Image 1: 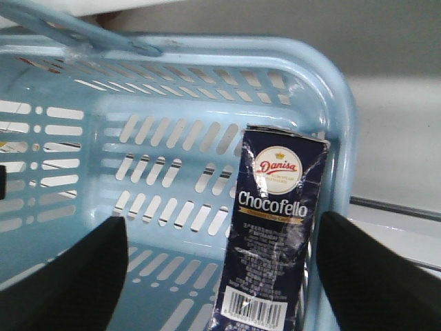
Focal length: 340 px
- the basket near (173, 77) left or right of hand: left
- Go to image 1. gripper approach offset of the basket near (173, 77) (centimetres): 13.5
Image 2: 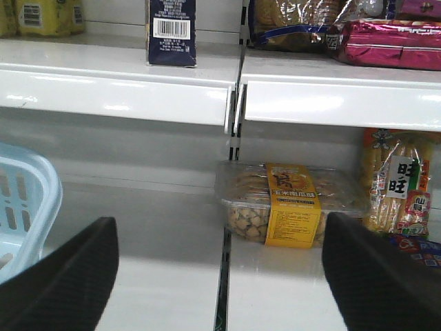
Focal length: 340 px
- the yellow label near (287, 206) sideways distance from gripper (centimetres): right by 10.0
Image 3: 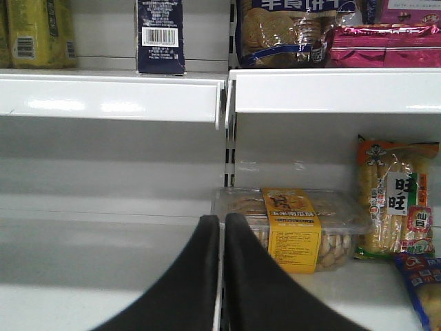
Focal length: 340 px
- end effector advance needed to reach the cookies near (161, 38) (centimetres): 21.2
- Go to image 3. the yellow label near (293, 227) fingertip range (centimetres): 38.0
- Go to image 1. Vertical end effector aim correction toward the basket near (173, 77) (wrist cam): up
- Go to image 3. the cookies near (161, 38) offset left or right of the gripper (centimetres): left by 5.0
